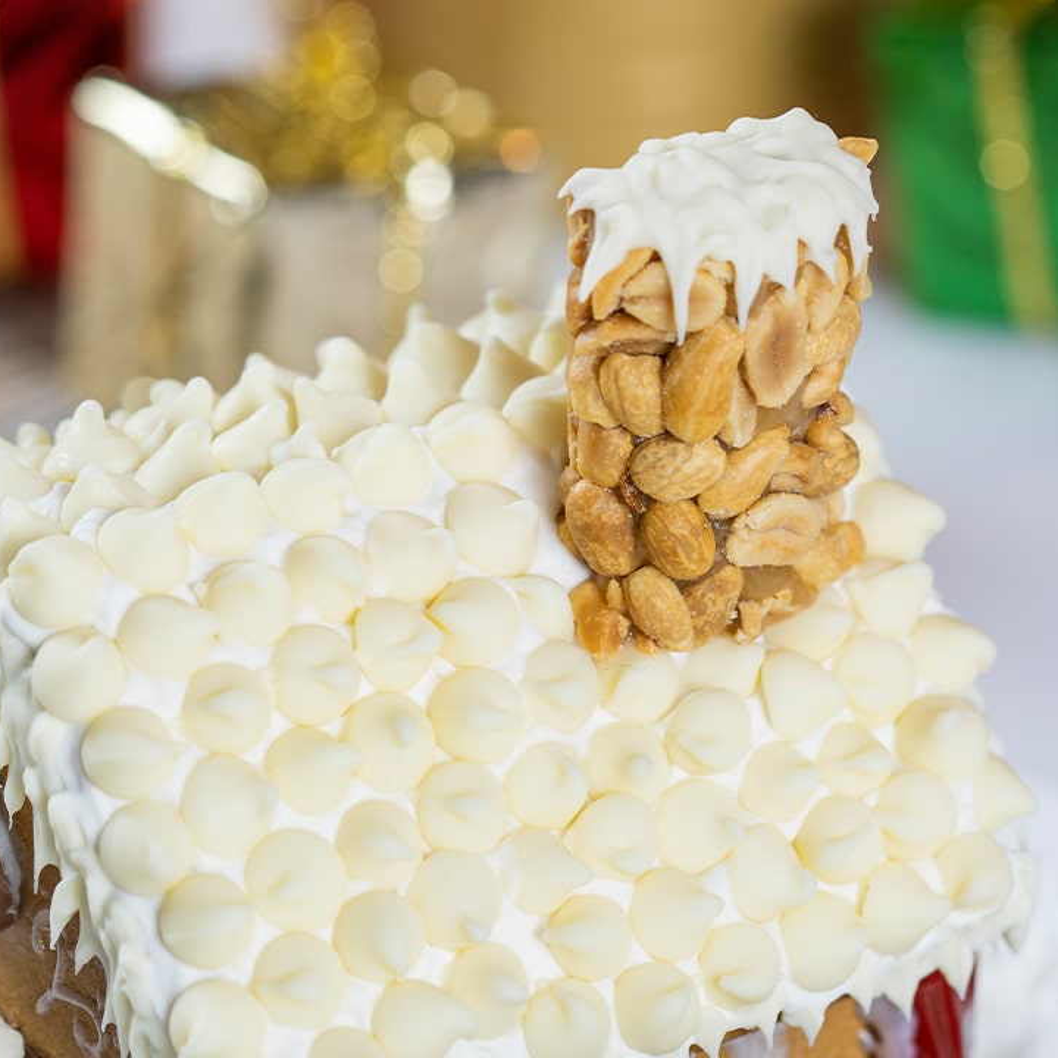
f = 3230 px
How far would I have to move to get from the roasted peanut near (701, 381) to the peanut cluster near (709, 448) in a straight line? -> 1.0 centimetres
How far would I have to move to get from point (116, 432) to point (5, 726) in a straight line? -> 5.1 centimetres
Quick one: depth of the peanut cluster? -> 38.5 centimetres
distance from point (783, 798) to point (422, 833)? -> 4.7 centimetres
